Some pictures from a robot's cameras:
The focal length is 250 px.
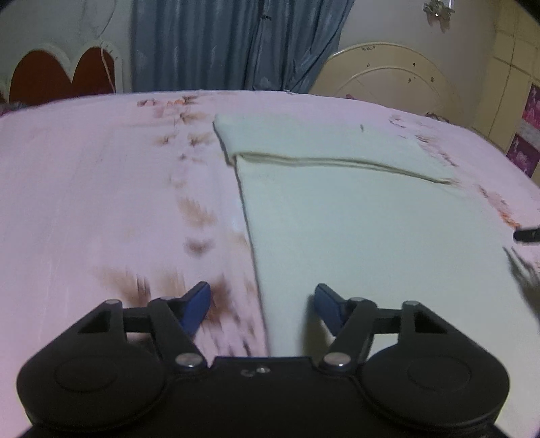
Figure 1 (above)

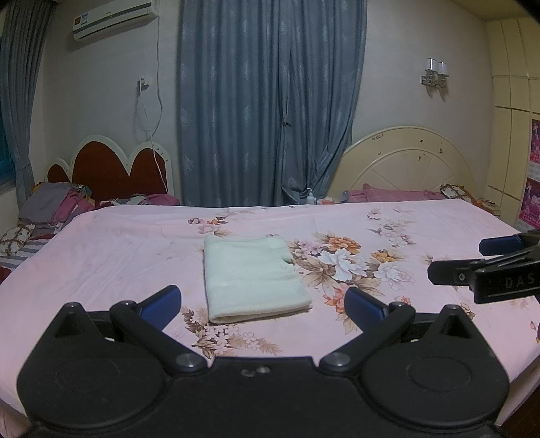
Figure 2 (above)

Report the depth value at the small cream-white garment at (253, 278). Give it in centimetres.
45.4
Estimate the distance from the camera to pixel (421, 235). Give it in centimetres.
69.3
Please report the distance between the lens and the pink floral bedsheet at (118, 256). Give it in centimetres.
55.8
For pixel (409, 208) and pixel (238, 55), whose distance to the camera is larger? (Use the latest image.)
pixel (238, 55)
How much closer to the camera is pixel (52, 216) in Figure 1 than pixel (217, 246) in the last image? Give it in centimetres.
35.1
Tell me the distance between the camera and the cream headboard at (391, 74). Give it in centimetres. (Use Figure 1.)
150.5
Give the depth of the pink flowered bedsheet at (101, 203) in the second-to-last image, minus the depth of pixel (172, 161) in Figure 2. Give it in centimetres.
-164.9
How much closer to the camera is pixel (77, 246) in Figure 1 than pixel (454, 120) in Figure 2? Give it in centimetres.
157.9
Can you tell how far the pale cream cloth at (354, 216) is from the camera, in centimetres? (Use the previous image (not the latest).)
25.5
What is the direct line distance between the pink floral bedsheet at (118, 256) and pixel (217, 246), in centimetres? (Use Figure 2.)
27.0
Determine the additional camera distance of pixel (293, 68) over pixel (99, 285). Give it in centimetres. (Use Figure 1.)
125.6
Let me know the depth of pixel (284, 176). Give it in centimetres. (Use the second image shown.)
192.6
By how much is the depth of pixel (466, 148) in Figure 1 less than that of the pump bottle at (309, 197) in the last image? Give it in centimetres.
127.9
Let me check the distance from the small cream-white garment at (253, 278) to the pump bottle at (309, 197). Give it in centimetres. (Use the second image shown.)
150.0
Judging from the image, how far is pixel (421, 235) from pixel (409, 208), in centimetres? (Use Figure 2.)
24.6
